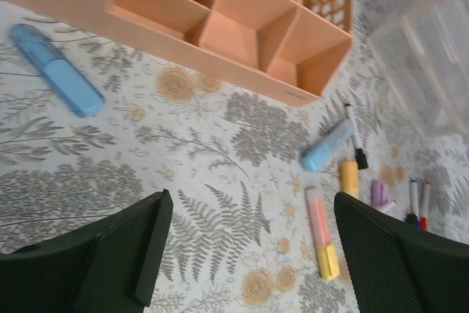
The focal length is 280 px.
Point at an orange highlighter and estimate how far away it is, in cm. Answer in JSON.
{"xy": [329, 270], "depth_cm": 35.3}
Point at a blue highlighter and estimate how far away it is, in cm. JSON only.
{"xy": [320, 154], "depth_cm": 36.7}
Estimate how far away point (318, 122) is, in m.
0.40
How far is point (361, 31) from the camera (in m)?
0.49
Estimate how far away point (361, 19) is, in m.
0.49
